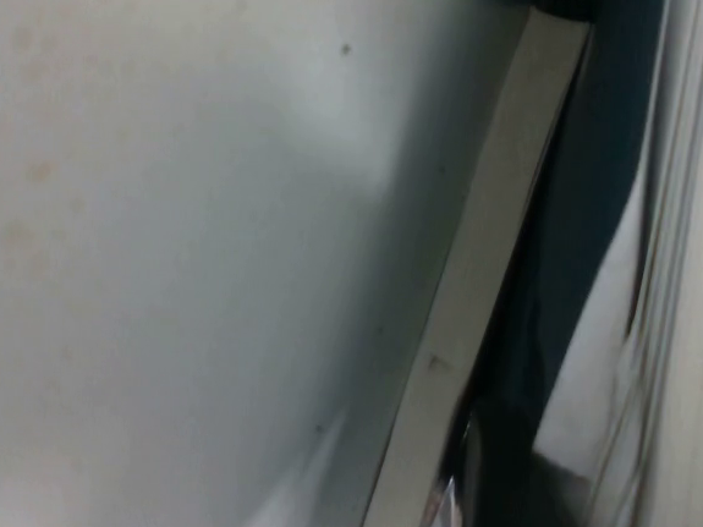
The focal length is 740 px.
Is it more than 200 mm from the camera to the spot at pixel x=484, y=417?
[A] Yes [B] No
[B] No
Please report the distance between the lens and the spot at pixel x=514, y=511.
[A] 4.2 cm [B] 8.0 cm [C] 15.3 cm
[B] 8.0 cm
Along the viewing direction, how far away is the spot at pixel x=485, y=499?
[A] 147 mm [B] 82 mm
[B] 82 mm
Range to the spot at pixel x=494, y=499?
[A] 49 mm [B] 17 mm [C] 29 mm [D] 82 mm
[D] 82 mm
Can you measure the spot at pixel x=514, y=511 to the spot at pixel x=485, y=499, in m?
0.004 m
